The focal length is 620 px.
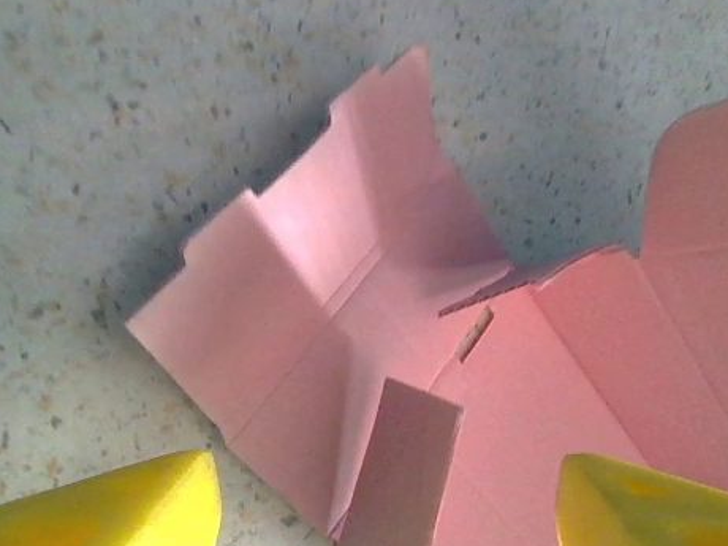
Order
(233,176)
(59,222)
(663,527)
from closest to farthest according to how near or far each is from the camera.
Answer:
(663,527), (59,222), (233,176)

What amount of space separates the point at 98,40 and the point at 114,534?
106 mm

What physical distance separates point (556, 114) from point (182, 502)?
0.185m

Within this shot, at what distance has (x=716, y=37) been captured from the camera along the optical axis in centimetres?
28.3

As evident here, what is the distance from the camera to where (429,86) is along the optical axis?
184 millimetres

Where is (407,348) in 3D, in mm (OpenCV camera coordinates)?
(12, 21, 176)

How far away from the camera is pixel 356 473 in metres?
0.163

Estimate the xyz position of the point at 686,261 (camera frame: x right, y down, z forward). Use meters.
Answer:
(0.084, -0.003, 0.158)

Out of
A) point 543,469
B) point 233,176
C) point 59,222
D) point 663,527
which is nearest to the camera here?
point 663,527

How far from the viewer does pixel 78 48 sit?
13.0cm

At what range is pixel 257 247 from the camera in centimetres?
13.9

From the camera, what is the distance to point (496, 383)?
195 mm

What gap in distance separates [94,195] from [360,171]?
0.208ft

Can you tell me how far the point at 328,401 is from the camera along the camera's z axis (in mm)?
160

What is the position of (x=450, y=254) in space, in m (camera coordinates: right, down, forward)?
(0.026, -0.006, 0.186)

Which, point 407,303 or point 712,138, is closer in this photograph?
point 712,138

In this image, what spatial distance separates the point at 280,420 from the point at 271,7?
104 millimetres

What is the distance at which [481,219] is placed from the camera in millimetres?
194

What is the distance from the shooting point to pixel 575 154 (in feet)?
0.728

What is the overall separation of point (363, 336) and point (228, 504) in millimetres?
53

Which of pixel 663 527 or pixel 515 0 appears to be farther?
pixel 515 0

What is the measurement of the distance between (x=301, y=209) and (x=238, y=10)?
0.173 ft
